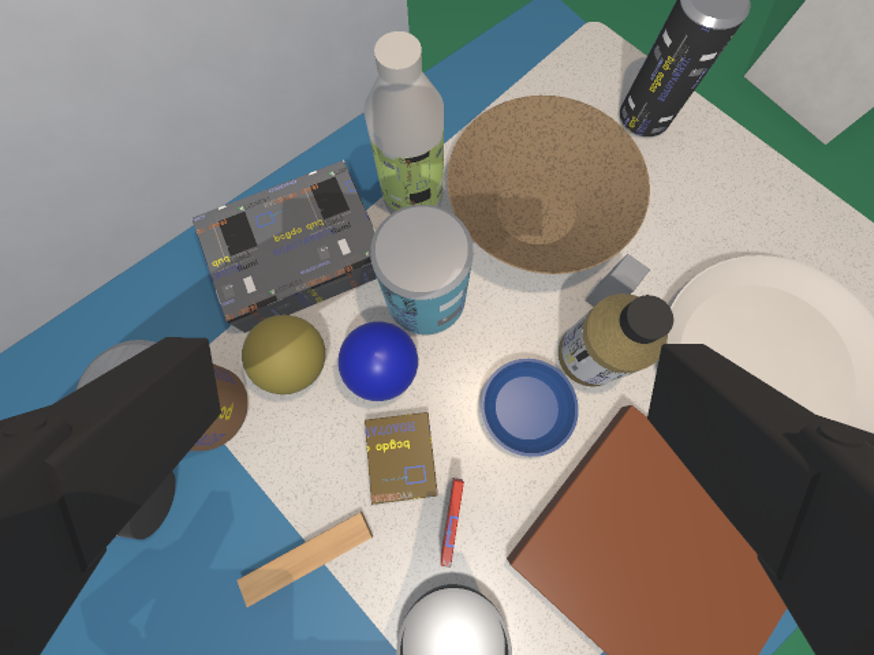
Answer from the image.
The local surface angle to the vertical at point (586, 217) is 46°.
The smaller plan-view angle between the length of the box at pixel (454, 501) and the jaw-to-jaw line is 81°.
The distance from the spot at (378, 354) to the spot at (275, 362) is 8.0 cm.
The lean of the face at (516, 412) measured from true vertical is 90°.
